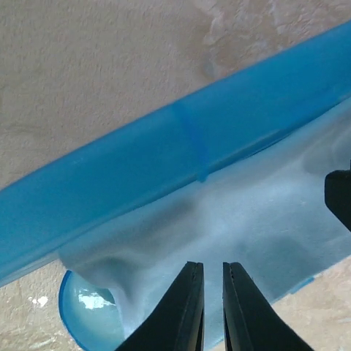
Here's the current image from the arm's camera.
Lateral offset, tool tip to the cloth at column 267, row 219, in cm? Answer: 2.3 cm right
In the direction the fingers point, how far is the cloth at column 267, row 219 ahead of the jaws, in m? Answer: 0.031 m
